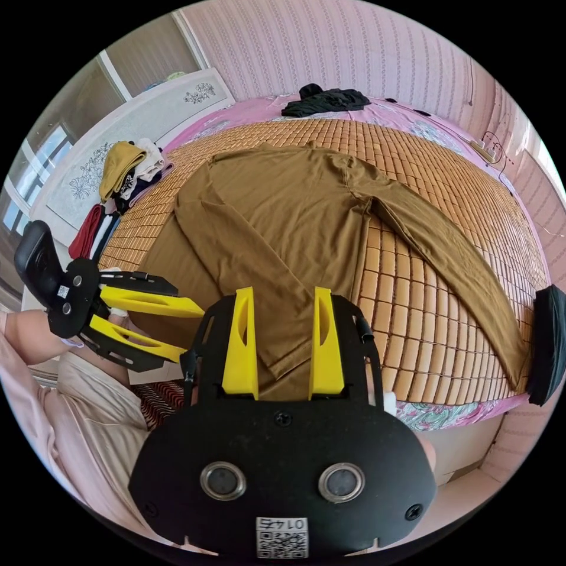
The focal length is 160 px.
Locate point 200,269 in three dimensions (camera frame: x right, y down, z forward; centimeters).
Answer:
(-12.7, -2.1, 23.7)

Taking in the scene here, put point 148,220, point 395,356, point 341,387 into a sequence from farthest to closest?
1. point 148,220
2. point 395,356
3. point 341,387

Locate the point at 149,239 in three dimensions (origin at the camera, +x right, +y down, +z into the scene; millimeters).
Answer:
(-317, -106, 312)

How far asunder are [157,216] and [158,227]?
59mm

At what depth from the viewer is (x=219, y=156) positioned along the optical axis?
358mm

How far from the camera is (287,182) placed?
284 mm

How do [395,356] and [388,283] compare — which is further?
[388,283]

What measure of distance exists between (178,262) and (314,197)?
25.6 centimetres

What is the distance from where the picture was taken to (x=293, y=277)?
20.5 cm

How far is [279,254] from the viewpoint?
221mm

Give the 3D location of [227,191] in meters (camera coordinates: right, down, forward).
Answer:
(-0.113, -0.188, 0.301)

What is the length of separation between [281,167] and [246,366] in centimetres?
37.6

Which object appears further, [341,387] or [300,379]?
[300,379]

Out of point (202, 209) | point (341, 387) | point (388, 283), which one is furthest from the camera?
point (202, 209)

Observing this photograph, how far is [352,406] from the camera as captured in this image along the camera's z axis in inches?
1.74

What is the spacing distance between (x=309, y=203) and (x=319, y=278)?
0.13 metres

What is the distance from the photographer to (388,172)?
257 millimetres

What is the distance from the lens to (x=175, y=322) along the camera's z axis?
217 millimetres

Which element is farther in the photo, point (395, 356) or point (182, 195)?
point (182, 195)

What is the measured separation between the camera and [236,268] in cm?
22.4

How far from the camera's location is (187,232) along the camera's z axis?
0.878 feet

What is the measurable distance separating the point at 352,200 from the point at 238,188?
0.22m

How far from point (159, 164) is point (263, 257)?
22.99 inches
